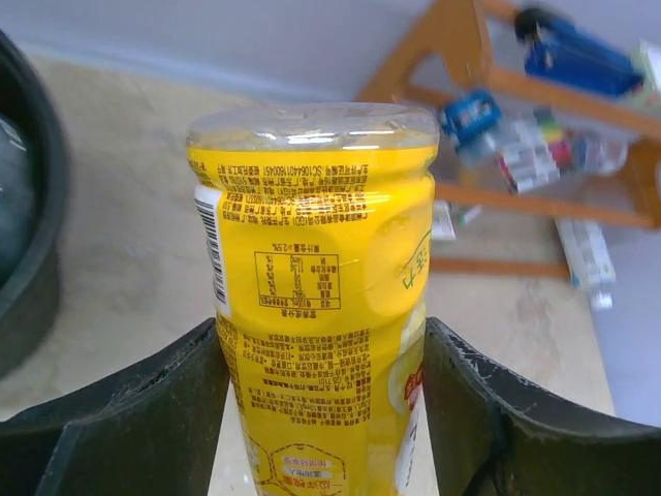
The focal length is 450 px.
In this photo, of point column 89, row 48 and point column 350, row 314, the one closer to the camera is point column 350, row 314.
Comparing point column 476, row 156 with point column 359, row 349, the object at greater depth is point column 476, row 156.
Between point column 124, row 322 and point column 256, row 261, the distance is 42.1cm.
The actual distance between point column 476, row 156 and point column 89, row 48 is close to 46.8cm.
